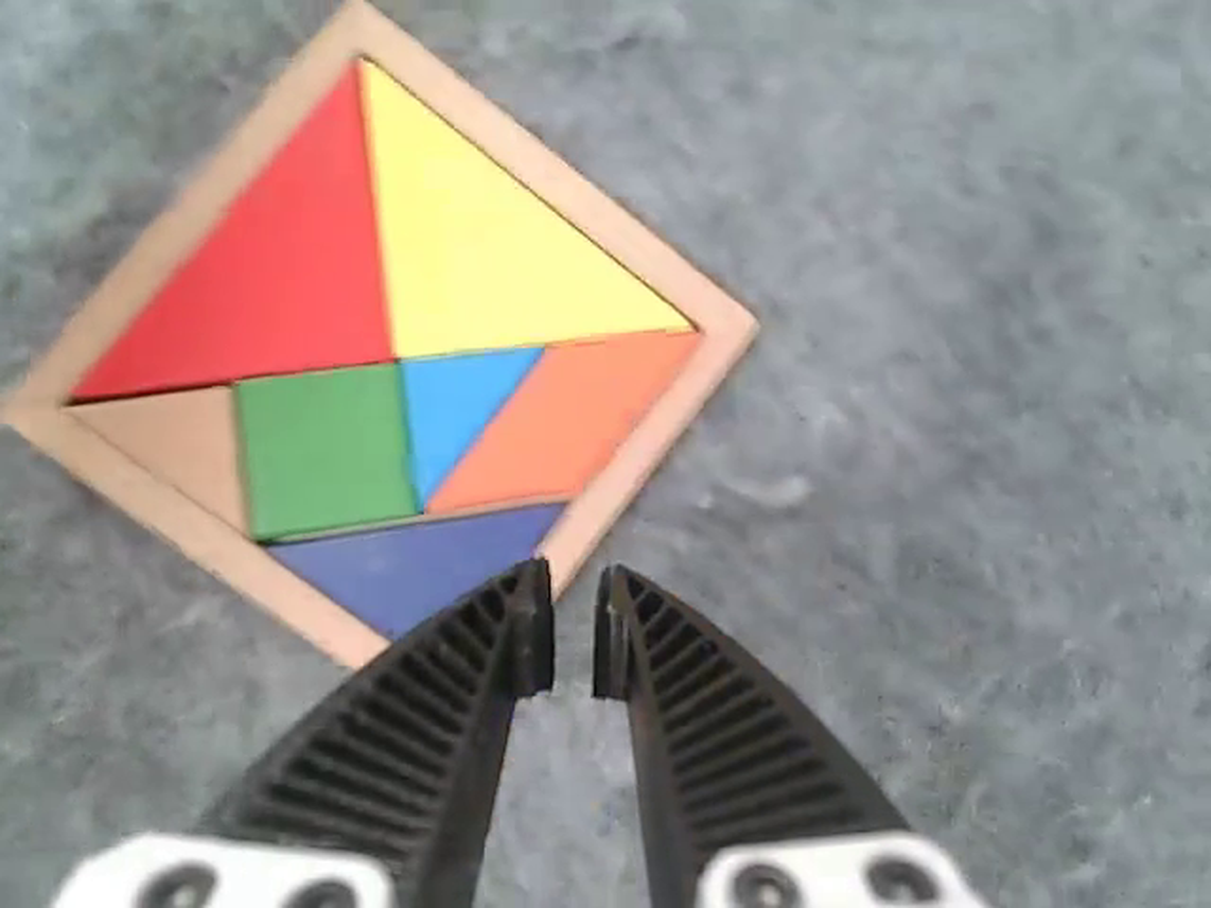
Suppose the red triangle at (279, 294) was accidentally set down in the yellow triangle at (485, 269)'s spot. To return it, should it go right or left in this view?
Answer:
left
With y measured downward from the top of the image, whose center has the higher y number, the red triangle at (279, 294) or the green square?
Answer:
the green square
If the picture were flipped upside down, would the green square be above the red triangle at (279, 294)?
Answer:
yes
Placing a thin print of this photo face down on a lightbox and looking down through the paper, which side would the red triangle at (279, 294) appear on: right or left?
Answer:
right
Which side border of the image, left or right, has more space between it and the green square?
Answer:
right
